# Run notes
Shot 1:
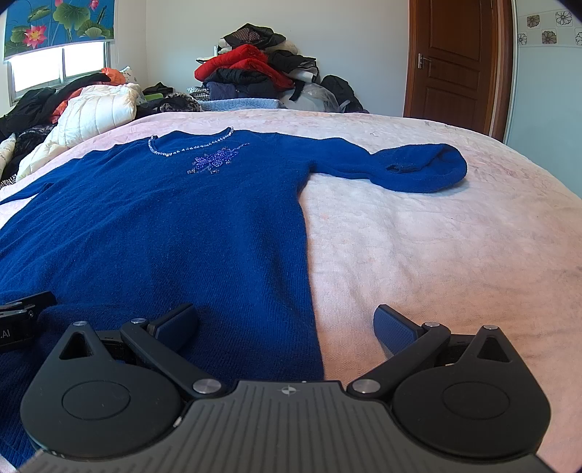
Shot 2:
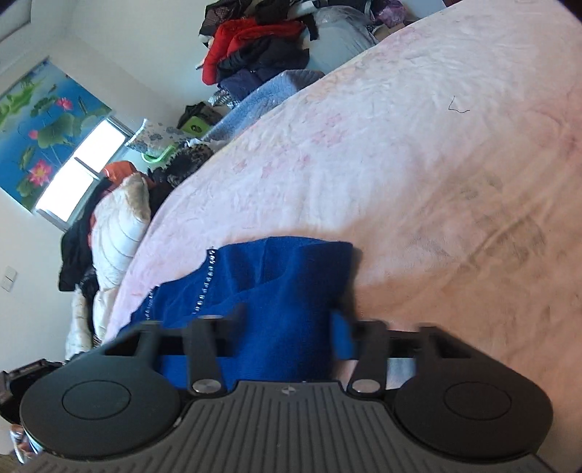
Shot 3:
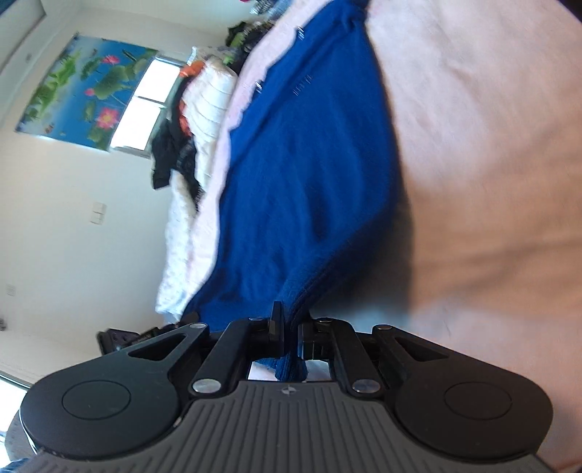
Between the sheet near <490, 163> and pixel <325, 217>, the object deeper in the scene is pixel <325, 217>.
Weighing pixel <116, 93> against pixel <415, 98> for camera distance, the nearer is pixel <415, 98>.
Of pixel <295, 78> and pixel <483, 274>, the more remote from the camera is pixel <295, 78>.
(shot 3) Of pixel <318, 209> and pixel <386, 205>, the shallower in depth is pixel <386, 205>.
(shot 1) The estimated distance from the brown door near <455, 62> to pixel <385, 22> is 67cm.
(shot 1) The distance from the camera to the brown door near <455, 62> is 156cm.
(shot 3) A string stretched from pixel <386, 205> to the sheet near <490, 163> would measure 7cm.
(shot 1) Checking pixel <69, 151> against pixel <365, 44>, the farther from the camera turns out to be pixel <365, 44>.
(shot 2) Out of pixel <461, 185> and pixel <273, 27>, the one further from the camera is pixel <273, 27>.
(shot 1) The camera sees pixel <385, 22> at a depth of 156cm.
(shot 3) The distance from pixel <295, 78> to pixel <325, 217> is 26cm.
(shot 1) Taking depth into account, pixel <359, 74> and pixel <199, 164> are 215cm apart.
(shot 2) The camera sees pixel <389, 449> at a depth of 4cm.
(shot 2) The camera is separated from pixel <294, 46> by 120cm.
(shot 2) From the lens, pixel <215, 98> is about 143cm away.
